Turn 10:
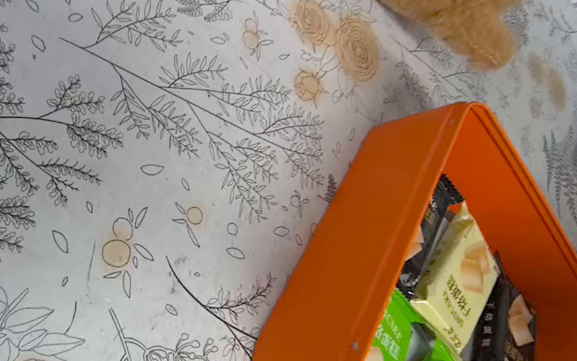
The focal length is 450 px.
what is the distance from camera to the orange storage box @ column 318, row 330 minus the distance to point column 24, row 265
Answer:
5.5 cm
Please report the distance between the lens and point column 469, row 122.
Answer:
29.6 cm
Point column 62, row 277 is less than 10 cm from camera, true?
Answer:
no
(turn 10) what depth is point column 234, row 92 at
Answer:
24.0 cm
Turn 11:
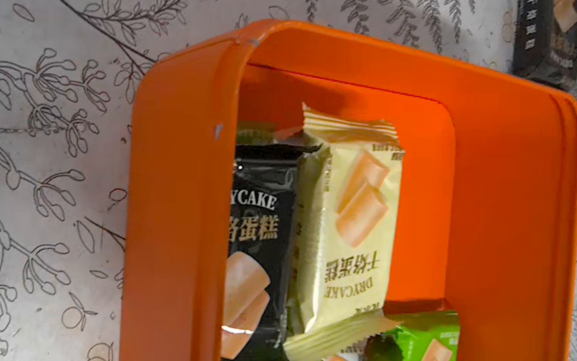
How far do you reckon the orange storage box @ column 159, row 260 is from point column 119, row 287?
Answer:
3.4 cm
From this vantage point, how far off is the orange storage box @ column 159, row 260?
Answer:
13.0 cm
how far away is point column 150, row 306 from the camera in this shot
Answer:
13.5 cm
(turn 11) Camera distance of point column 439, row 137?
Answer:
26.5 cm
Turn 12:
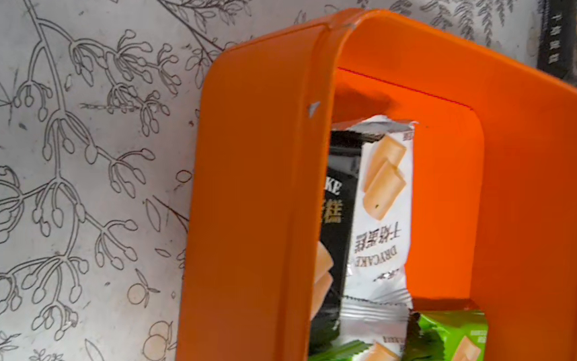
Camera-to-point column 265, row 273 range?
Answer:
12.8 cm
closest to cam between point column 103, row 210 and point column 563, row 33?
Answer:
point column 103, row 210
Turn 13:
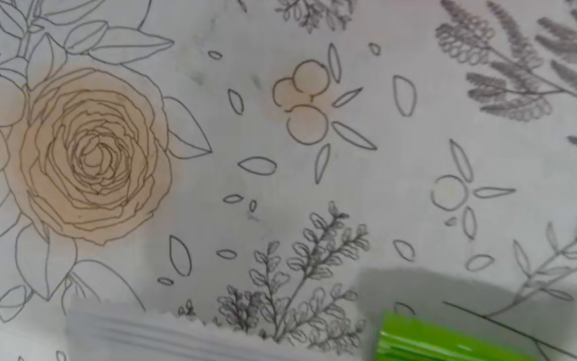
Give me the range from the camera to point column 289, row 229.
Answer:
11.4 cm
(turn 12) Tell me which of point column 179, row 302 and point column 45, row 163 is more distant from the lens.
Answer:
point column 179, row 302
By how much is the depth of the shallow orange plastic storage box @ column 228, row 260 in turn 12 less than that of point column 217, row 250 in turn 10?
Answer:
7.9 cm
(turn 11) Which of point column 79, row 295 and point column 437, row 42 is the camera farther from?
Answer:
point column 437, row 42
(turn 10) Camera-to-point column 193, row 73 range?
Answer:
22.2 cm
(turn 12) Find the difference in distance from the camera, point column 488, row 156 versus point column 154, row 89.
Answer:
13.6 cm
